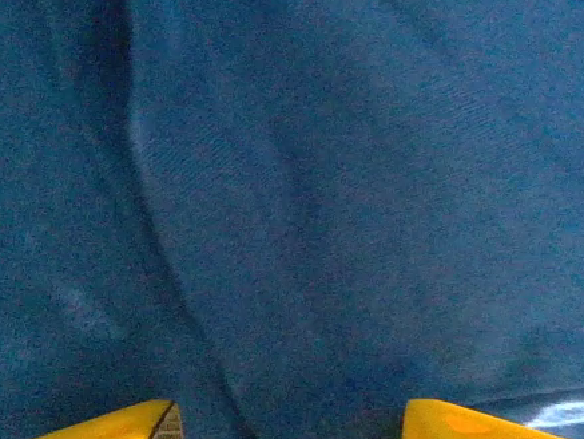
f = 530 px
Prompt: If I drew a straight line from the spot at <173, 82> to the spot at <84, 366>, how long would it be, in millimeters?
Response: 52 millimeters.

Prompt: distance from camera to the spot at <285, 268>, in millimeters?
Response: 99 millimeters.

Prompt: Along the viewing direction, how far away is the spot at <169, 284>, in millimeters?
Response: 93 millimeters.

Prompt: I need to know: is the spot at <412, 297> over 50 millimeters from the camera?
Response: Yes.

